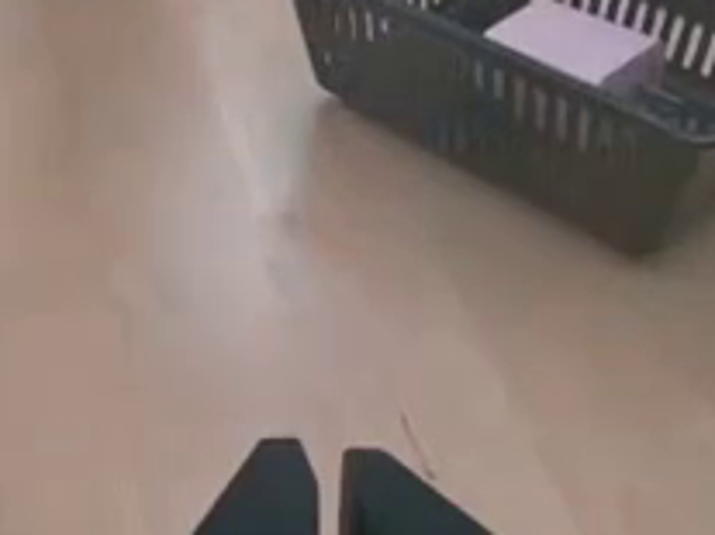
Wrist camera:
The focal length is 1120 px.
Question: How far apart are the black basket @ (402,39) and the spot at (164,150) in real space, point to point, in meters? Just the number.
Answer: 0.085

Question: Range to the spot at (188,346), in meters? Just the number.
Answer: 0.294

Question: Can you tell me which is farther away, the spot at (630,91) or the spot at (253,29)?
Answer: spot at (253,29)

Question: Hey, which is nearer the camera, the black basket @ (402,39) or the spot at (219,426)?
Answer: spot at (219,426)

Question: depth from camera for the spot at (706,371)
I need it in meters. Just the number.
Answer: 0.293

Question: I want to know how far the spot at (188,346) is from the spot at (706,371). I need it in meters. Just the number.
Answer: 0.133

